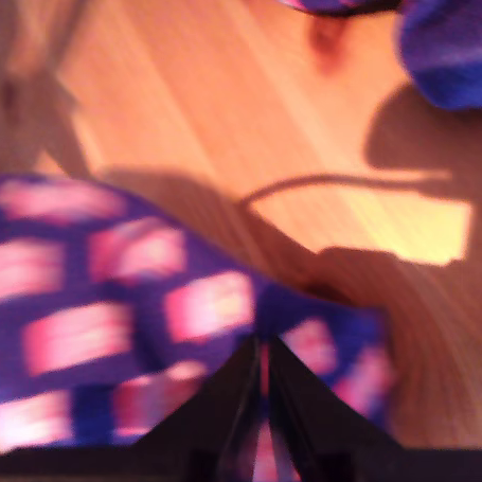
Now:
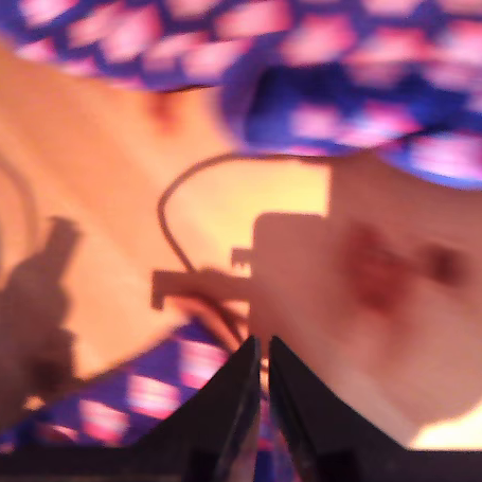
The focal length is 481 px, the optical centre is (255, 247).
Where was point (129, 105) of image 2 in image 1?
[290, 30]
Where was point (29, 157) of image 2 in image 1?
[160, 84]
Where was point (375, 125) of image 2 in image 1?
out of view
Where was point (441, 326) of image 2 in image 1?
out of view
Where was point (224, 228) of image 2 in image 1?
[383, 211]
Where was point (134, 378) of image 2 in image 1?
hidden
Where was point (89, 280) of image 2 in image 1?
hidden
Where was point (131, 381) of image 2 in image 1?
hidden
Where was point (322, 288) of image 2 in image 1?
out of view
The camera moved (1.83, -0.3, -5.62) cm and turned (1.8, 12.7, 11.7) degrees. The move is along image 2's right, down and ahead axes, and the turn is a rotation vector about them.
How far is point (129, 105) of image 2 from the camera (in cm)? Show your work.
In image 1: (290, 30)
Lens distortion: small
With the camera's turn undone = (290, 30) rotated by (-1.8, -12.7, -11.7) degrees = (140, 52)
Disparity in y = 52 − 105 = -53 px
Pixels from centre = 52 − 247 = -195 px
Depth = (focal length × move down − pixels from centre × move ahead) ÷ disparity = (481 × (-0.3) − (-195) × (-5.62)) ÷ (-53) = (-144.3 − 1095.9) ÷ (-53) = -1240.2 ÷ (-53) = 23.4 cm
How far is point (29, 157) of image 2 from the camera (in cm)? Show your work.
In image 1: (160, 84)
Lens distortion: small
With the camera's turn undone = (160, 84) rotated by (-1.8, -12.7, -11.7) degrees = (11, 124)
Disparity in y = 124 − 157 = -33 px
Pixels from centre = 124 − 247 = -123 px
Depth = (focal length × move down − pixels from centre × move ahead) ÷ disparity = (481 × (-0.3) − (-123) × (-5.62)) ÷ (-33) = (-144.3 − 691.26) ÷ (-33) = -835.56 ÷ (-33) = 25.3 cm
